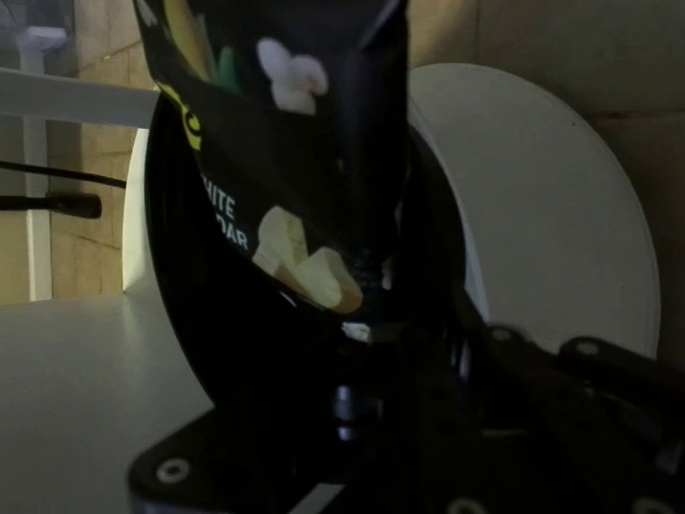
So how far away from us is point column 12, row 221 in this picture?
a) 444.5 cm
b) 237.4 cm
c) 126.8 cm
b
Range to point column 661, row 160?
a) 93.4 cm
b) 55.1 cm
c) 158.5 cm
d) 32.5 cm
b
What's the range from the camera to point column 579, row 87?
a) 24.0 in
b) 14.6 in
a
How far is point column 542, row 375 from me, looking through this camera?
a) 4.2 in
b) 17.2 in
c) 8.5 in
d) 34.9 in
a
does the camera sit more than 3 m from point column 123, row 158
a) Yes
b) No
b
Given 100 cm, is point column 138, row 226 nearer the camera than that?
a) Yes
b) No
a
